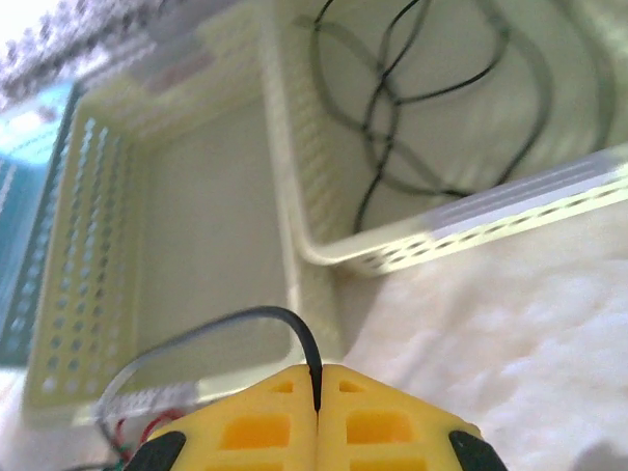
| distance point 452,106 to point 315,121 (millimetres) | 102 |
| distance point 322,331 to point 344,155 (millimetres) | 152 |
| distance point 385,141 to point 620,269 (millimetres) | 171 |
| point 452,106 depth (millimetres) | 301 |
